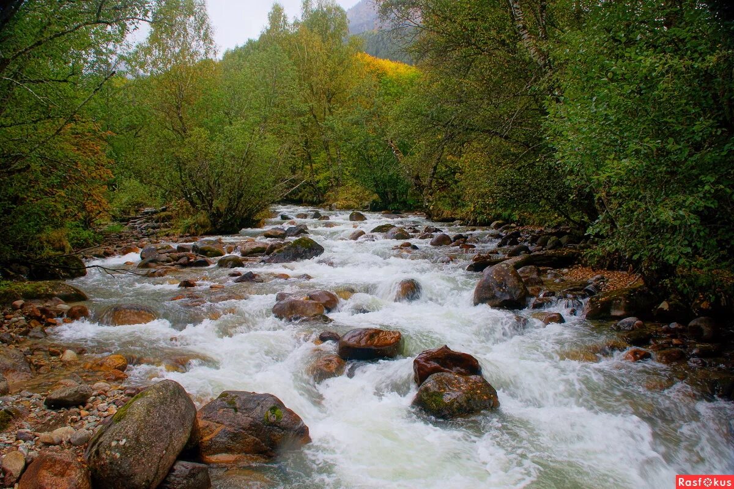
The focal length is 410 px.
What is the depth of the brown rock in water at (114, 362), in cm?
615.2
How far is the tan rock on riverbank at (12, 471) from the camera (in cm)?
361.7
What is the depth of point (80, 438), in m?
4.180
